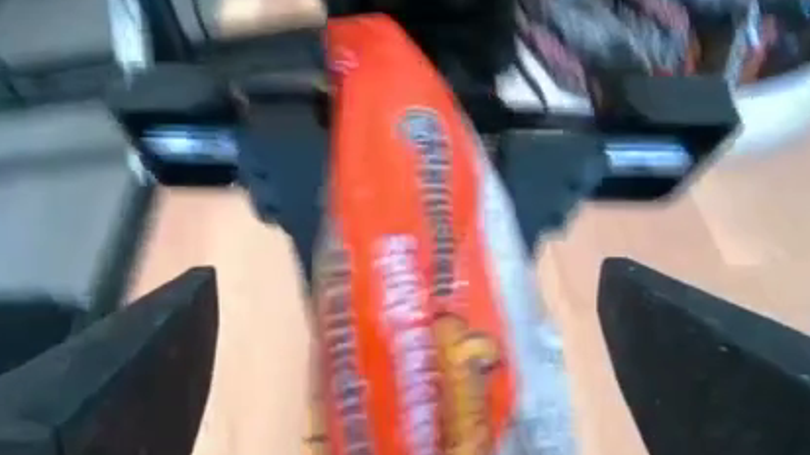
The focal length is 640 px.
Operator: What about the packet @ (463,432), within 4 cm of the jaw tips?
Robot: yes
